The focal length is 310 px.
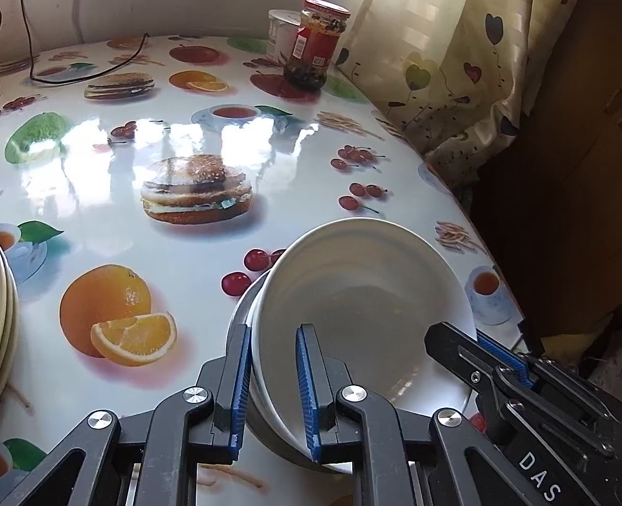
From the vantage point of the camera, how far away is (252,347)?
0.099 meters

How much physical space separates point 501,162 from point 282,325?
3.279 feet

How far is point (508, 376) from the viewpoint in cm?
10.1

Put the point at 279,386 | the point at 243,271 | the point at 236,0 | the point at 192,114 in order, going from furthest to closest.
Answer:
the point at 236,0, the point at 192,114, the point at 243,271, the point at 279,386

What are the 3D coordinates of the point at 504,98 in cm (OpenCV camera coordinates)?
(41.4, -31.5, 50.3)

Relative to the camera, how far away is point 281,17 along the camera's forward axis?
39.3cm

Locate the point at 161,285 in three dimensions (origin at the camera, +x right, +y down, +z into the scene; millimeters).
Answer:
(-98, 22, 190)

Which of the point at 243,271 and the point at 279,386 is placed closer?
the point at 279,386

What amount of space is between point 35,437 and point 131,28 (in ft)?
2.048

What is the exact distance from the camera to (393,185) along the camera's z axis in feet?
1.119

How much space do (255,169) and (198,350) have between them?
17.5 centimetres

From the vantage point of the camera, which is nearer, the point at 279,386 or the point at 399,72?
the point at 279,386

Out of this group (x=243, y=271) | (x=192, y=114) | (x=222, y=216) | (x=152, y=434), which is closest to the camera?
(x=152, y=434)

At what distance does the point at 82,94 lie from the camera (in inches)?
10.72

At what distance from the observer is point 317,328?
0.471ft

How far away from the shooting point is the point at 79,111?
25.4cm

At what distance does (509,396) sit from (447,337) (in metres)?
0.050

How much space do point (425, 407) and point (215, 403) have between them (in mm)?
113

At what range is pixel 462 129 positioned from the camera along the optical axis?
57.9 centimetres

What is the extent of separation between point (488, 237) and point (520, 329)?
749mm

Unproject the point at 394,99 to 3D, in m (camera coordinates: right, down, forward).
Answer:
(0.174, -0.301, 0.555)

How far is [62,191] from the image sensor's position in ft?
0.647

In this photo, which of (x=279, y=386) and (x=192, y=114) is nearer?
(x=279, y=386)
